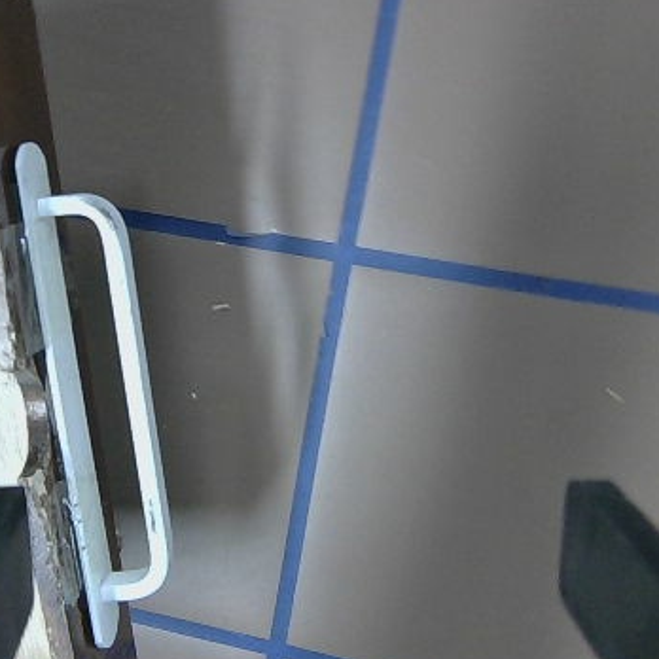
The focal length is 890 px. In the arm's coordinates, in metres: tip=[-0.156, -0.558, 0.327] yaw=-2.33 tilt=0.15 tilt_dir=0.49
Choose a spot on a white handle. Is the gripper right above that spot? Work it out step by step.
White handle: at (108, 586)
Where the gripper would land: (349, 268)
Gap right in the picture ≈ -0.089 m
Gap up in the picture ≈ -0.108 m
Picture right, in the arm's axes = (cos(yaw), sin(yaw)) = (cos(-2.33), sin(-2.33)) = (-0.688, -0.725)
Picture up, in the arm's axes = (-sin(yaw), cos(yaw)) = (0.725, -0.688)
Move = gap right × picture right + gap up × picture up = -0.089 × (-0.688, -0.725) + (-0.108) × (0.725, -0.688) = (-0.017, 0.139) m
Target = tip + move = (-0.156, -0.558) + (-0.017, 0.139) = (-0.173, -0.419) m
Distance to move = √((-0.017)² + 0.139²) = 0.140 m
Lined up (within 0.02 m)? 0.140 ≥ 0.02, so no
